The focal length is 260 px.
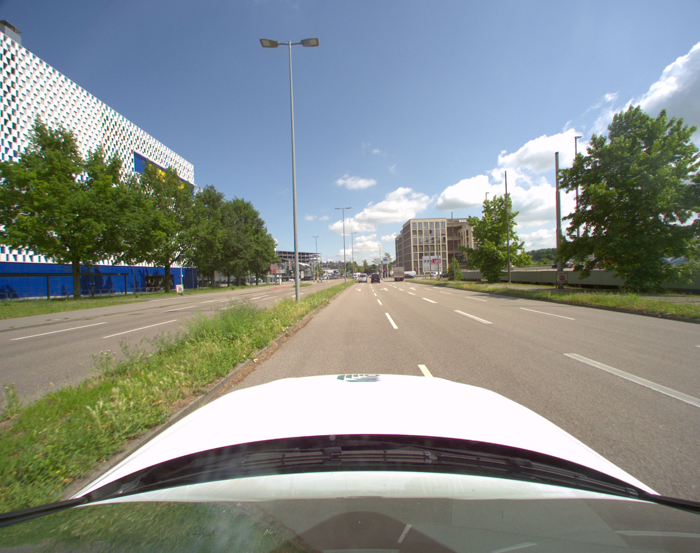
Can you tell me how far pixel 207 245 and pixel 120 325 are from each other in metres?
35.0

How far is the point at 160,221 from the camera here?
2536 centimetres

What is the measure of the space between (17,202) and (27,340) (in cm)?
1987

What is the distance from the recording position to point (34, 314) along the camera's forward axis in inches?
566

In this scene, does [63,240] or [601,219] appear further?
[63,240]

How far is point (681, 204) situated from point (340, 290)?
21.6m

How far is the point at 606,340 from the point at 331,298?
42.8 feet

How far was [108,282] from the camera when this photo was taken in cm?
3960

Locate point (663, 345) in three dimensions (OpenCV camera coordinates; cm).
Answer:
(635, 144, 538)

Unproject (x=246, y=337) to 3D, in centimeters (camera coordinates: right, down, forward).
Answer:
(-227, 129, 548)

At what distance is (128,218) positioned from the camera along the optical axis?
975 inches

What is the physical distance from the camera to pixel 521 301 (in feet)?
44.8

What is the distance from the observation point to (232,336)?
519 centimetres

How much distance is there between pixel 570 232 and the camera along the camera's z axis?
16004mm

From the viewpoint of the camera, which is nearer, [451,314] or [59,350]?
[59,350]

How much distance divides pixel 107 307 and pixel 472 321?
23.3 m

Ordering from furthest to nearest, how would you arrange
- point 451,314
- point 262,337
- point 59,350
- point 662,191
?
point 662,191, point 451,314, point 59,350, point 262,337

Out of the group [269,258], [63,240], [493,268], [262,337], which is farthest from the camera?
[269,258]

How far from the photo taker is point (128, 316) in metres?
13.8

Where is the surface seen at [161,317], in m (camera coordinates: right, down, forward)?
(-8.75, 1.89, 11.85)

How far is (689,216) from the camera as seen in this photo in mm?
14923

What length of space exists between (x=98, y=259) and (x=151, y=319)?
2017cm

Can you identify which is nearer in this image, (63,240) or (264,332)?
(264,332)
